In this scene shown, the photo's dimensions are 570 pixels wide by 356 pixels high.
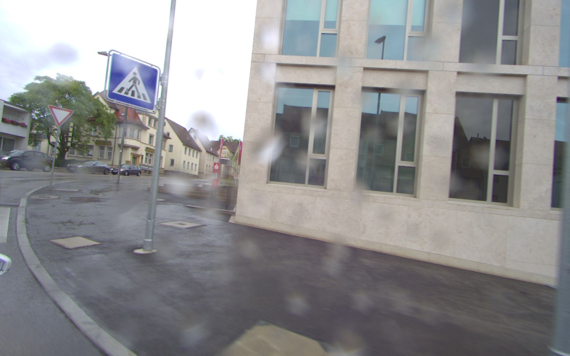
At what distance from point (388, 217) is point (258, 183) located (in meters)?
4.08

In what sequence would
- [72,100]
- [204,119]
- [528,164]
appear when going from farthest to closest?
1. [528,164]
2. [204,119]
3. [72,100]

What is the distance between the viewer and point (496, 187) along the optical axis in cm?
878

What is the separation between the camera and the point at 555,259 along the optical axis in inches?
323

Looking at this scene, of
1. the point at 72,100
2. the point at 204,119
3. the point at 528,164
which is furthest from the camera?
the point at 528,164

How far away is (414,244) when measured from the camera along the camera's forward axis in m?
8.65

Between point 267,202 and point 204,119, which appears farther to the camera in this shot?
point 267,202

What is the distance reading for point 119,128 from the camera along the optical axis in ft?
159

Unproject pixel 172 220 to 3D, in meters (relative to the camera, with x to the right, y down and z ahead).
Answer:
(-3.24, 0.96, 8.36)

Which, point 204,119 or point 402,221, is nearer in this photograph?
point 204,119

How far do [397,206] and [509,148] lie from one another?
3742 mm

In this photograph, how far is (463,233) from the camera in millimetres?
8525

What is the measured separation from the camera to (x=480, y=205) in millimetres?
8491

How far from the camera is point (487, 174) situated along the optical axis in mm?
8802

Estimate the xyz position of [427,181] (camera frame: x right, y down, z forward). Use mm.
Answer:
(4187, -126, 8709)

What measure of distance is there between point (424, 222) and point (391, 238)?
1053 millimetres

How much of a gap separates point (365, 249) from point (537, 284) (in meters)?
4.56

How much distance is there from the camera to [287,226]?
9.09 metres

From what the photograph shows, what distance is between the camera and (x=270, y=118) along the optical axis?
9278mm

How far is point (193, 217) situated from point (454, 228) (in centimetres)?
796

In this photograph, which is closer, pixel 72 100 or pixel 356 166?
pixel 72 100

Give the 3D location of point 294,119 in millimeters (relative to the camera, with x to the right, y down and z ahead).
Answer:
(256, -2081, 9478)

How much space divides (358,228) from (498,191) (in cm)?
431
